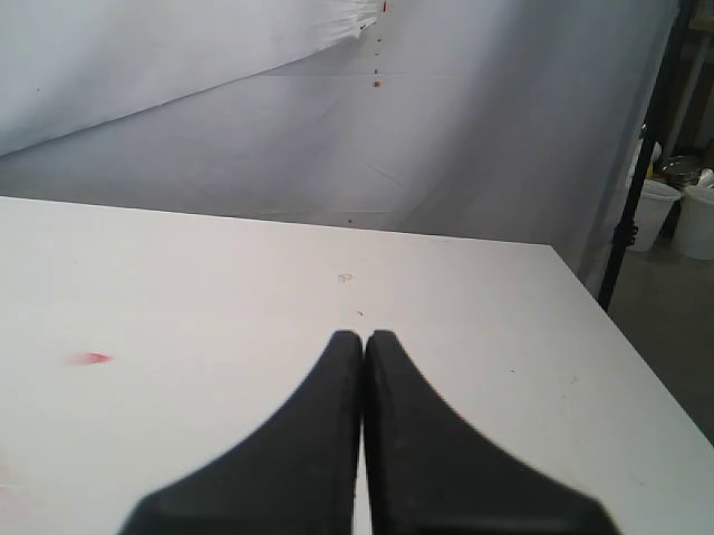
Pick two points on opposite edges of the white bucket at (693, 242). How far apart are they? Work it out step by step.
Physical span ≈ 33.5 cm
Edge pixels: (693, 186), (693, 258)
Span in pixels = 258 - 186 = 72 px
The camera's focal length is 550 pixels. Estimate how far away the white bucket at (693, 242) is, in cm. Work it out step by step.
Depth = focal length × physical span / span in pixels = 550 × 33.5 / 72 = 255.9 cm
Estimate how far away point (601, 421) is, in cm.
43.2
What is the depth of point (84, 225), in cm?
62.6
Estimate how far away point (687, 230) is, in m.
2.609
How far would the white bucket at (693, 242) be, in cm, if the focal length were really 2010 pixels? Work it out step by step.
Depth = focal length × physical span / span in pixels = 2010 × 33.5 / 72 = 935.2 cm
